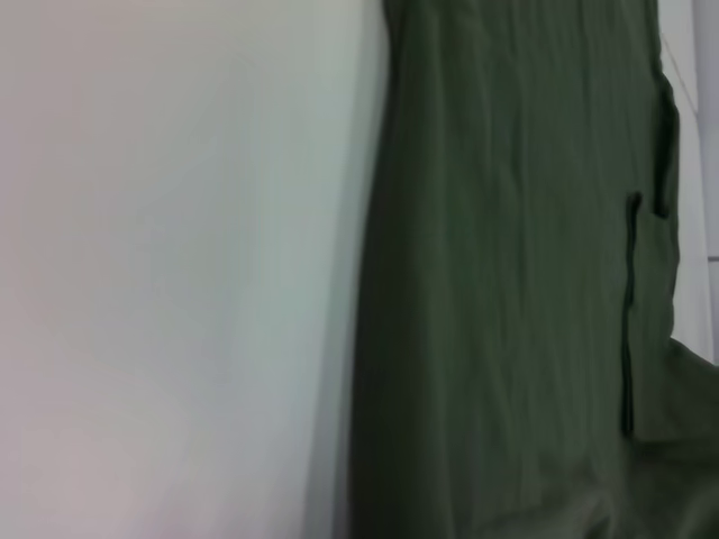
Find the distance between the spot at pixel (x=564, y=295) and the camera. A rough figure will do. 35 cm
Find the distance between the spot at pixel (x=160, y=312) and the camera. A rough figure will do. 14 cm
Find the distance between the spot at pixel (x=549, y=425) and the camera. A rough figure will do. 31 cm
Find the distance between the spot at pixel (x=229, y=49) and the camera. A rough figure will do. 16 cm
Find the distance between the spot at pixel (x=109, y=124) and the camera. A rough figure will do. 13 cm
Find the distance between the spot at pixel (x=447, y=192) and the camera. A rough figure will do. 24 cm
